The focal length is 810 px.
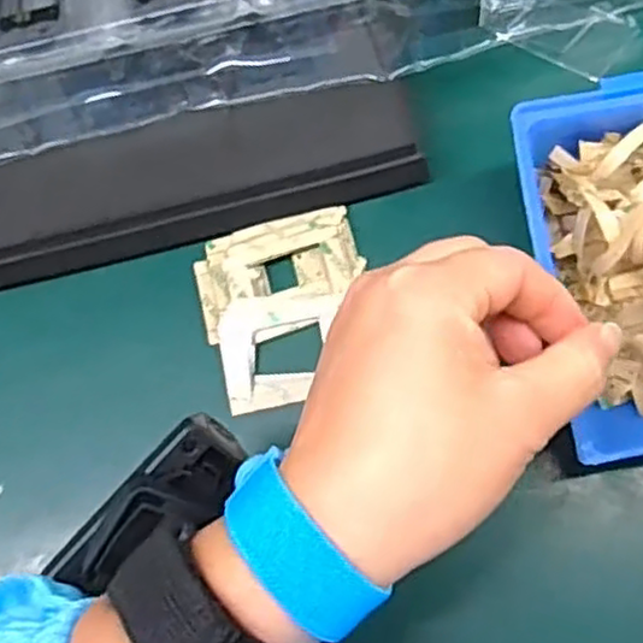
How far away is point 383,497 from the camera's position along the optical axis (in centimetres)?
21.4

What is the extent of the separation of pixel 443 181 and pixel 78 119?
16.7 centimetres

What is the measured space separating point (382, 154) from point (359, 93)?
32 millimetres

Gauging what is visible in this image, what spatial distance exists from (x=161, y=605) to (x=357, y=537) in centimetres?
5.2

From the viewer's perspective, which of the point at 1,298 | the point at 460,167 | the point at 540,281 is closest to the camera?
the point at 540,281

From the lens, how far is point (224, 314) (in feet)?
1.199

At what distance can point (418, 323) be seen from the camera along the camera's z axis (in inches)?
8.75

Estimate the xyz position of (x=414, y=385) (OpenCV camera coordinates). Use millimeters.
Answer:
(25, 17, 217)

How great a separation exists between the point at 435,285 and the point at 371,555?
0.073 m

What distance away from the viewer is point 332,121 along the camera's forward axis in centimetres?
34.9

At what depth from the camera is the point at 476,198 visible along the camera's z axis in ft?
1.218

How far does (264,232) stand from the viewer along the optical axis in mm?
369

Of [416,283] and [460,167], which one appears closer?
[416,283]

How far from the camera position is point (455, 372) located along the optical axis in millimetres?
221

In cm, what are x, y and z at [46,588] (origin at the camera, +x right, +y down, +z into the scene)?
(-7.9, 7.7, 26.1)

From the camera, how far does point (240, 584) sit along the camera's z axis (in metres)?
0.219

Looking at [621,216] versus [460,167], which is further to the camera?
[460,167]

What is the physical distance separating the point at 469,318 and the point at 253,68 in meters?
0.182

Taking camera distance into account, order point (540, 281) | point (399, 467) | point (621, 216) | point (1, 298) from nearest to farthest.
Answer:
point (399, 467) → point (540, 281) → point (621, 216) → point (1, 298)

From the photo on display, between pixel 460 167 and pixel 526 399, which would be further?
pixel 460 167

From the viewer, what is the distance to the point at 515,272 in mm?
245

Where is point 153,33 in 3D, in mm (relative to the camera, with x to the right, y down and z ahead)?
(-72, -126, 352)

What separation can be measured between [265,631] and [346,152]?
19.8cm
